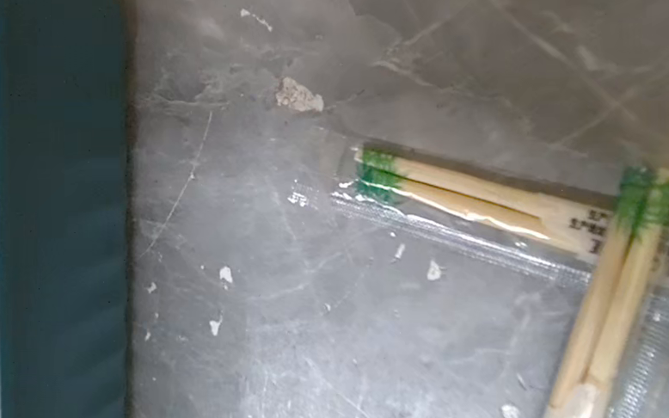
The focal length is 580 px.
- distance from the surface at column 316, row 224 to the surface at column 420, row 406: 2.1in
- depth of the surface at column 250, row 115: 6.9in
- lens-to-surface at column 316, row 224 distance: 6.8in
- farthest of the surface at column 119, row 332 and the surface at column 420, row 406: the surface at column 119, row 332
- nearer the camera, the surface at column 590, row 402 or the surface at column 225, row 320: the surface at column 590, row 402
